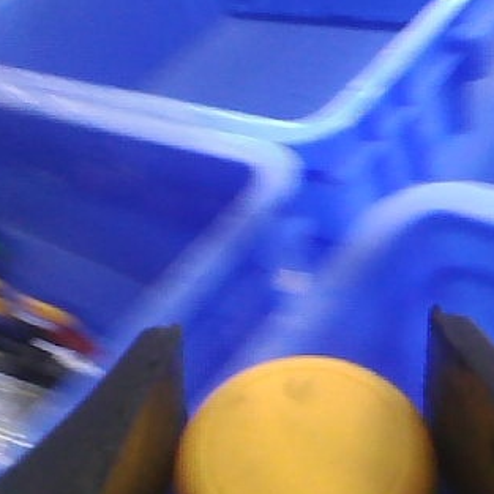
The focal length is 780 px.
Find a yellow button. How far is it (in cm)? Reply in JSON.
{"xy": [306, 458], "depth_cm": 9.3}
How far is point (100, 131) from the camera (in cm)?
39.4
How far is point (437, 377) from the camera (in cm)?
10.6
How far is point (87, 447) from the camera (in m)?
0.081
